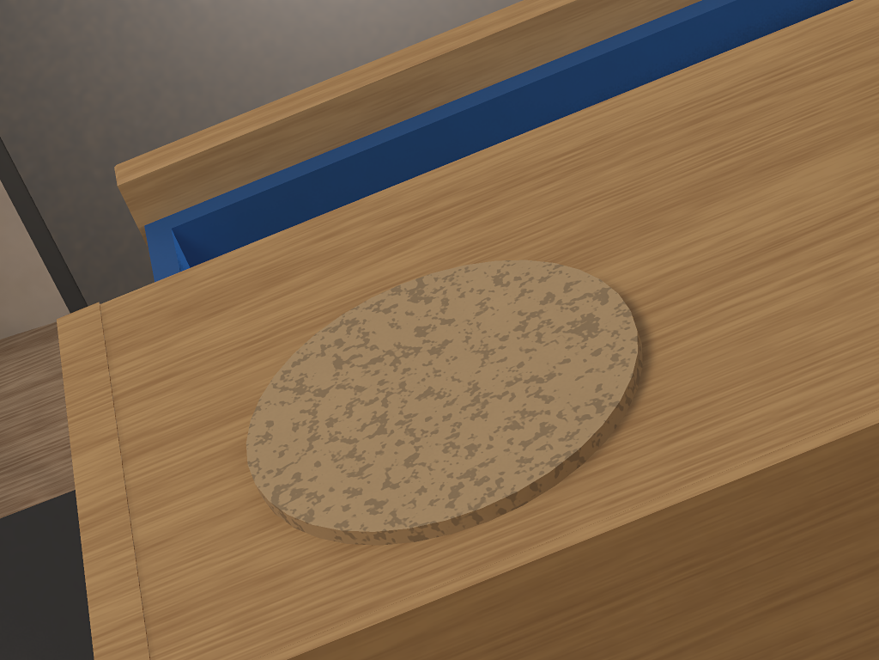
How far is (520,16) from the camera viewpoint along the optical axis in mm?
698

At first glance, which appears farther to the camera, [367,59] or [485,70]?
[367,59]

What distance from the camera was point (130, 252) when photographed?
1020 millimetres

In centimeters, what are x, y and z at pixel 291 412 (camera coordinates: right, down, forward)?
(-3.4, 1.9, 54.2)

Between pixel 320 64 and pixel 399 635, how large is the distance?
0.53 metres

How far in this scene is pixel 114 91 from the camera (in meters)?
0.97

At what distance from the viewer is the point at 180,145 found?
0.70 meters

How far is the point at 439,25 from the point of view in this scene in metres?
0.97

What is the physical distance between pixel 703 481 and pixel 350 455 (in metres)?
0.08

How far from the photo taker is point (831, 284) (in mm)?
519

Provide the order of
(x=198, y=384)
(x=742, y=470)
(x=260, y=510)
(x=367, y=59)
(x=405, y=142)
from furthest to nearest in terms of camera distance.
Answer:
(x=367, y=59), (x=405, y=142), (x=198, y=384), (x=260, y=510), (x=742, y=470)

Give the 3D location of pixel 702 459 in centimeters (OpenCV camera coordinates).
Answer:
(5.5, 2.7, 48.7)

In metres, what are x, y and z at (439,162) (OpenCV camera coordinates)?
(0.000, -0.051, 0.707)

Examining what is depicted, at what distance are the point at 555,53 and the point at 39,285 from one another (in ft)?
8.49

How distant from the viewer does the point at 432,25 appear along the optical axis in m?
0.97

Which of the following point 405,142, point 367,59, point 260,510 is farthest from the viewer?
point 367,59

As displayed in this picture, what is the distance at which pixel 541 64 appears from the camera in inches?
27.77

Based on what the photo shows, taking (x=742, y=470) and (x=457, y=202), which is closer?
(x=742, y=470)

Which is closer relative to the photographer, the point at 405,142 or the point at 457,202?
the point at 457,202

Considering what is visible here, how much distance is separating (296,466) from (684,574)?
0.306ft

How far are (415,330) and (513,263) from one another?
3.0cm

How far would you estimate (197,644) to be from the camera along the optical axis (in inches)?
19.41
